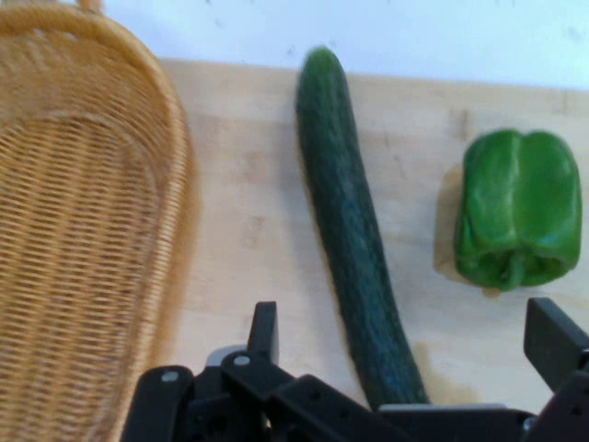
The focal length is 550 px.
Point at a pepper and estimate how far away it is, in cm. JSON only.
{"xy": [514, 215], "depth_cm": 28.9}
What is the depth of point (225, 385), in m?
0.13
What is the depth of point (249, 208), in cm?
38.3
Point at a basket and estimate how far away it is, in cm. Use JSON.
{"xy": [83, 230], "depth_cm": 39.0}
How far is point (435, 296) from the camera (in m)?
0.34
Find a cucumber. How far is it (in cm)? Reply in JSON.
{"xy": [352, 230], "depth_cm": 33.2}
